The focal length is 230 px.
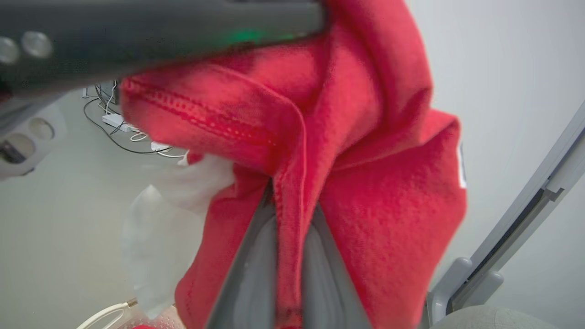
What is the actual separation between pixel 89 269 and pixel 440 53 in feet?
3.348

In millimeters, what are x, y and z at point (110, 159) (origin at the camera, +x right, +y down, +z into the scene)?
(-830, -22, 1014)

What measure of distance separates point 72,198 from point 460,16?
4.094ft

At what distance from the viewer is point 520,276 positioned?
0.539 m

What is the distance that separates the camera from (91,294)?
0.517 m

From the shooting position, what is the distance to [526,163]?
0.472 metres

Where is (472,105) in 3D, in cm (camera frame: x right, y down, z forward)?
(41.0, -13.2, 48.8)

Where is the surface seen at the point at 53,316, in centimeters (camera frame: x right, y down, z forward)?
(-51.8, 33.5, 44.9)

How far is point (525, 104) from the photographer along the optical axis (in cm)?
44.4

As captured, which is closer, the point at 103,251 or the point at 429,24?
the point at 429,24

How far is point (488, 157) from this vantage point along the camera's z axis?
50.3 centimetres

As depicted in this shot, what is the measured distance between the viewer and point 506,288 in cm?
56.3

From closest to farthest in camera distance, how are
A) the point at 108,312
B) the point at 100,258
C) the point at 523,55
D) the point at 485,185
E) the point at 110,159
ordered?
the point at 108,312
the point at 523,55
the point at 485,185
the point at 100,258
the point at 110,159

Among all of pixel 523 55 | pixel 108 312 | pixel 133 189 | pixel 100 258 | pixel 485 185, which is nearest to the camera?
pixel 108 312

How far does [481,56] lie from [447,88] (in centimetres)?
8.7

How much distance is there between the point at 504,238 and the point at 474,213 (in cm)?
10.2

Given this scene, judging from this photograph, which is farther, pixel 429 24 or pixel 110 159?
pixel 110 159

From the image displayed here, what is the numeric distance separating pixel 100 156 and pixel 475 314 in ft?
4.573

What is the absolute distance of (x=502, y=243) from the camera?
54.4cm

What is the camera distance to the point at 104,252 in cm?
61.9

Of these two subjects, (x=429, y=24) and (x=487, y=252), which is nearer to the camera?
(x=429, y=24)

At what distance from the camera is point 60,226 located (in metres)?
0.656

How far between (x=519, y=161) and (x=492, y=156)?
5.4cm
